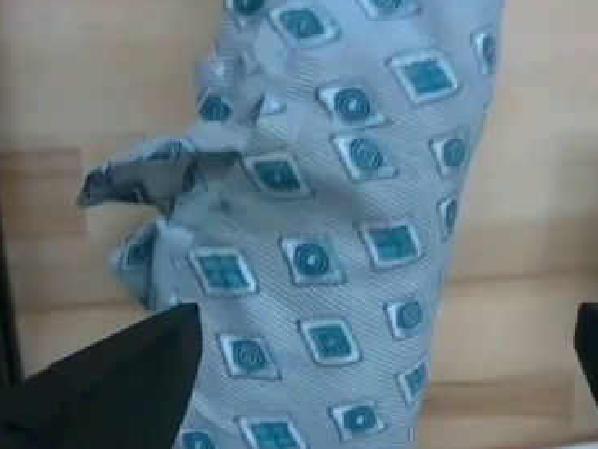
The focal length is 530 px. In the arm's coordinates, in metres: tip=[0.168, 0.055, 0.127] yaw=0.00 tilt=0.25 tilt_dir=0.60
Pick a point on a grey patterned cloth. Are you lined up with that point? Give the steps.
Grey patterned cloth: at (303, 185)
Going straight down, the gripper lands at: (334, 248)
Gap right in the picture ~ -0.010 m
Gap up in the picture ~ 0.021 m
Picture right, in the arm's axes = (cos(yaw), sin(yaw)) = (cos(0.00), sin(0.00)) = (1.000, 0.000)
Picture up, in the arm's axes = (-sin(yaw), cos(yaw)) = (0.000, 1.000)
Move = gap right * picture right + gap up * picture up = -0.010 * (1.000, 0.000) + 0.021 * (0.000, 1.000) = (-0.010, 0.021) m
Goal = tip + move = (0.168, 0.055) + (-0.010, 0.021) = (0.158, 0.076) m
Distance to move = sqrt((-0.010)**2 + 0.021**2) = 0.023 m
Lined up (within 0.02 m)? 0.023 >= 0.02, so no
